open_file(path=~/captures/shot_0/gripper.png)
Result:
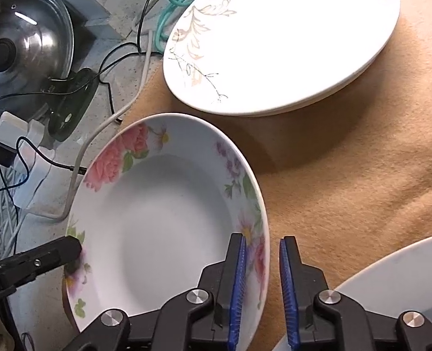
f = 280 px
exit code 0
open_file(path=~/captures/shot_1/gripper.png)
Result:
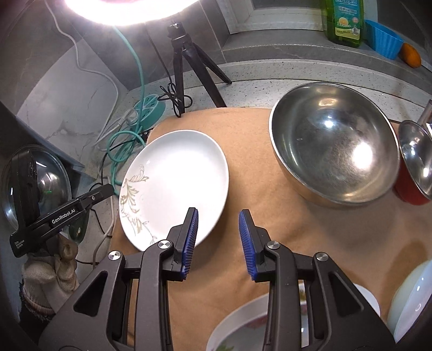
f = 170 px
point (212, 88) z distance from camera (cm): 24.7
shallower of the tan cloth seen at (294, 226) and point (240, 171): tan cloth seen at (294, 226)
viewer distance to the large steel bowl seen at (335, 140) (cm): 15.3
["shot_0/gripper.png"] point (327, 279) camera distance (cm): 12.6
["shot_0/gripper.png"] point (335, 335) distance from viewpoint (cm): 6.1
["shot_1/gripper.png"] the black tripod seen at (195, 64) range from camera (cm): 22.0
